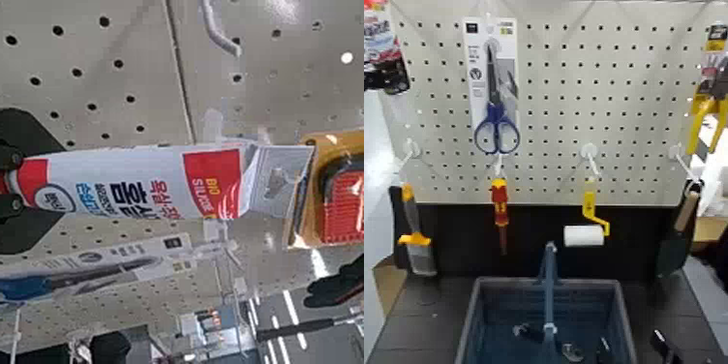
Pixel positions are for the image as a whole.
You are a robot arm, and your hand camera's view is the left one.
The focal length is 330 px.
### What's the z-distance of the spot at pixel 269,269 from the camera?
50.9 cm

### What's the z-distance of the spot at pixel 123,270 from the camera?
26.5 cm

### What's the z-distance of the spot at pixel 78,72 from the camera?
22.9 cm

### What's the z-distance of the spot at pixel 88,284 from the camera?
28.0 cm

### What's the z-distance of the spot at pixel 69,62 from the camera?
22.3 cm

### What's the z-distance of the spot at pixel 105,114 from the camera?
25.7 cm

